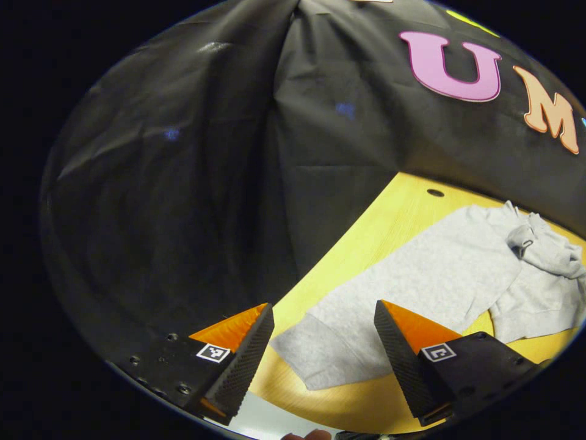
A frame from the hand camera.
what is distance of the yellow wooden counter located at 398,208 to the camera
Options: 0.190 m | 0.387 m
0.387 m
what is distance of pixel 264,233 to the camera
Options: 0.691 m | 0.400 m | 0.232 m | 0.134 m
0.691 m
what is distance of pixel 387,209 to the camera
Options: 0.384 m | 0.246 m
0.384 m
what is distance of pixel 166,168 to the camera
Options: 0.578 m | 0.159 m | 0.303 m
0.303 m
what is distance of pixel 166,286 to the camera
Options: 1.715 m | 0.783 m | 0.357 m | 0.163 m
0.357 m
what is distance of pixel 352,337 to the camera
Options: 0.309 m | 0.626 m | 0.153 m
0.153 m
